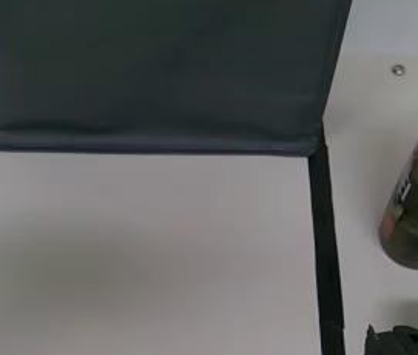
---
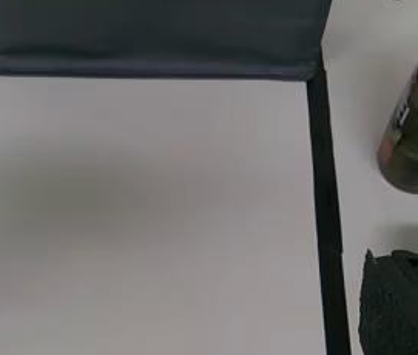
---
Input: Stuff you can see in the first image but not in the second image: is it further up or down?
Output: up
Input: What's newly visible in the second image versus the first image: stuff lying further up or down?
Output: down
